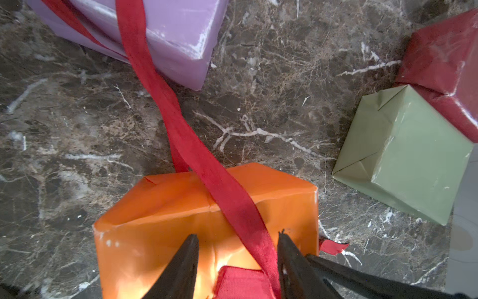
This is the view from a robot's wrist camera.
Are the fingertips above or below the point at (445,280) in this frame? Above.
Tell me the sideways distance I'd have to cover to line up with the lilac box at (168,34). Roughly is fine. Left: 5 centimeters.
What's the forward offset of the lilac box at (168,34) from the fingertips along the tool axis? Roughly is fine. Roughly 7 centimeters.
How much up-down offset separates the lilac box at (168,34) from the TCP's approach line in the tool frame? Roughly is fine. Up: 10 centimeters.
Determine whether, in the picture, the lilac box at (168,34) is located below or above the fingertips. Above.
